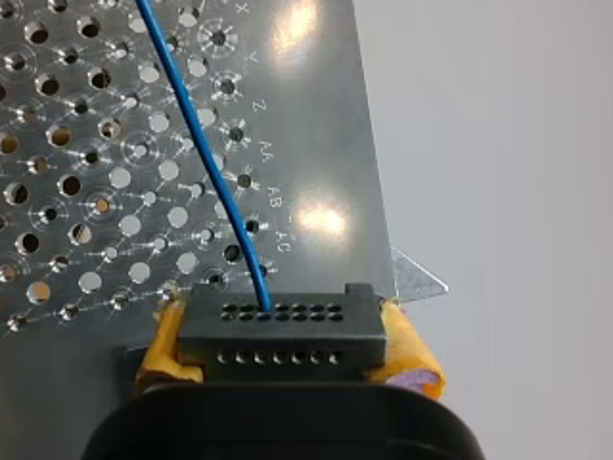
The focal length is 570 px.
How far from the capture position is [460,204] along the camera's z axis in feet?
0.980

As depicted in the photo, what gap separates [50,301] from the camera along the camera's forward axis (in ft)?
0.745

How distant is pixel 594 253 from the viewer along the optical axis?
32.6 cm

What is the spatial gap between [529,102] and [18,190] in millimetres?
248

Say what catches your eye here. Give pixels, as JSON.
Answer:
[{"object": "black connector", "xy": [282, 332]}]

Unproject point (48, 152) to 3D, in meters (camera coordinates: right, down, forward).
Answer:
(-0.102, -0.031, 0.225)

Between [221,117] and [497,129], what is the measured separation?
0.476 feet

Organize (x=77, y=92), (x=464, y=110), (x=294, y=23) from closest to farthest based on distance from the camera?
(x=77, y=92) < (x=294, y=23) < (x=464, y=110)

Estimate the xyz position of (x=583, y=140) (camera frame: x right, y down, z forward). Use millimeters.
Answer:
(146, -47, 318)

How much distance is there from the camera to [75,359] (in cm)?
23.0

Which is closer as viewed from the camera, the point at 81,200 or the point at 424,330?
the point at 81,200

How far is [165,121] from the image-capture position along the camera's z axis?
0.238 meters

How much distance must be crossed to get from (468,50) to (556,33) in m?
0.052

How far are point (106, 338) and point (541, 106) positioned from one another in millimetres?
243

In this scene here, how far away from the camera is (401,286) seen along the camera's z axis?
0.285m

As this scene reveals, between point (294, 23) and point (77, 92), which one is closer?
point (77, 92)

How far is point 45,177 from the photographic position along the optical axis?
0.738 feet

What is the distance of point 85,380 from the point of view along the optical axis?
0.232 m
